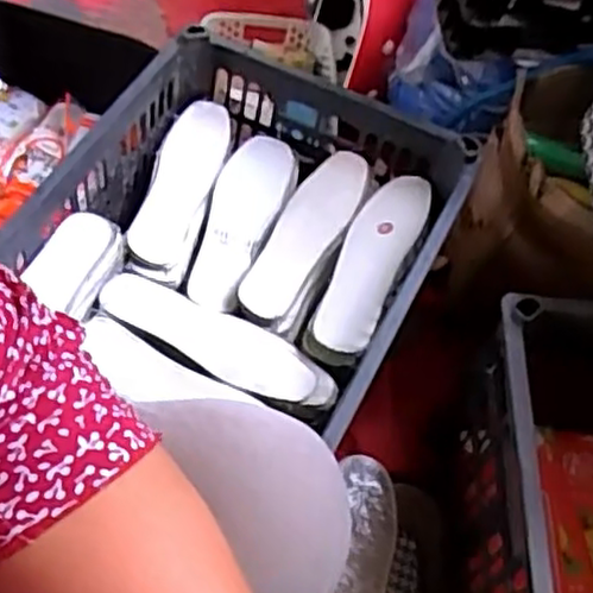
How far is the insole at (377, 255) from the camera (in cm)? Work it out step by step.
Endpoints: (415, 175), (330, 353)
True span ≈ 19.3 cm
Span in the image = √((415 − 330)² + (353 − 175)²) = 197 px
Focal length ≈ 790 px
Distance = focal length × true span ÷ span in the image = 790 × 19.3 ÷ 197 = 77.4 cm
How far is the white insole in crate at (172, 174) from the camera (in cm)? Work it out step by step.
Endpoints: (214, 103), (144, 265)
True span ≈ 18.7 cm
Span in the image = √((214 − 144)² + (265 − 103)²) = 176 px
Distance = focal length × true span ÷ span in the image = 790 × 18.7 ÷ 176 = 83.9 cm
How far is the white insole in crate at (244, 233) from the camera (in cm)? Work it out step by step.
Endpoints: (278, 139), (196, 303)
True span ≈ 19.1 cm
Span in the image = √((278 − 196)² + (303 − 139)²) = 183 px
Distance = focal length × true span ÷ span in the image = 790 × 19.1 ÷ 183 = 82.5 cm
